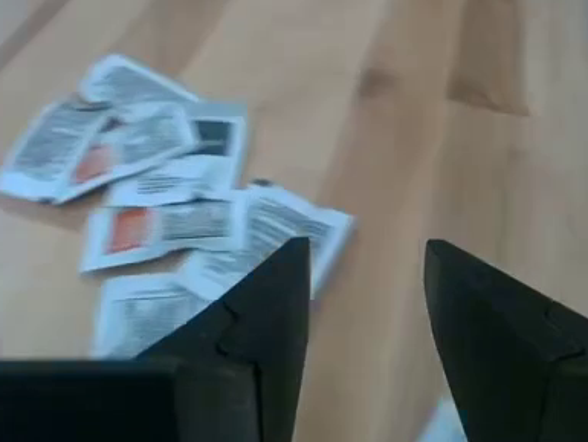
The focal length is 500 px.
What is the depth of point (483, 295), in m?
0.076
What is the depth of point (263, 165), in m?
0.216
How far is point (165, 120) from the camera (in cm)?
22.4
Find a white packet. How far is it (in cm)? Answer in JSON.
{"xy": [132, 233], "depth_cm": 19.0}
